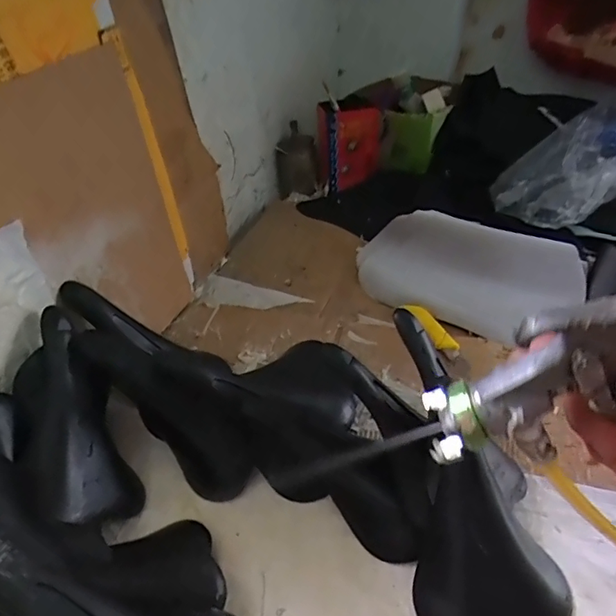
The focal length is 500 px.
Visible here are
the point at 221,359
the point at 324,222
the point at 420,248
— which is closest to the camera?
the point at 221,359

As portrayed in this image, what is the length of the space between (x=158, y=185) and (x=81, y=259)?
0.164 meters

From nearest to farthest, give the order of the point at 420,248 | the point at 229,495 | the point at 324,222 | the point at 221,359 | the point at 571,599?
1. the point at 571,599
2. the point at 229,495
3. the point at 221,359
4. the point at 420,248
5. the point at 324,222

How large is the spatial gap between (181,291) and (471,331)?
48.1cm

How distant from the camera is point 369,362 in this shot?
0.767m

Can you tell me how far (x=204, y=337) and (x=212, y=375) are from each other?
0.807ft

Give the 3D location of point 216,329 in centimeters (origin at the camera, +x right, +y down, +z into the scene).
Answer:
(-14.9, 3.6, 81.6)

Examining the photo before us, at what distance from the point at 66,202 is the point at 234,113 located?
17.02 inches

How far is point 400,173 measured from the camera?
1.118m

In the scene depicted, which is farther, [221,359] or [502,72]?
[502,72]

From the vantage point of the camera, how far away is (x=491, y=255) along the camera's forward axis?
2.807 ft

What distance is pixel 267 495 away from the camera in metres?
0.603

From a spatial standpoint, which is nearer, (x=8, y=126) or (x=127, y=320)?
(x=8, y=126)

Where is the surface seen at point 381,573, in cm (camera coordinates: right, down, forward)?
(7.9, 28.5, 53.7)

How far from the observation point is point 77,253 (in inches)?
25.22

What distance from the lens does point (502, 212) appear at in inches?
38.70

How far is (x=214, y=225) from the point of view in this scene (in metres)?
0.913

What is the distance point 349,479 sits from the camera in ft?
1.809

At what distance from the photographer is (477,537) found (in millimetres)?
505

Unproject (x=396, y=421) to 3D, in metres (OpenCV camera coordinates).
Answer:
(0.097, 0.125, 0.550)

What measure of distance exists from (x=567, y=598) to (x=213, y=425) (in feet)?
1.367

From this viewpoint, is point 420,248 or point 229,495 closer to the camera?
point 229,495

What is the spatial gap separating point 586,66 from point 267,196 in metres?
0.770
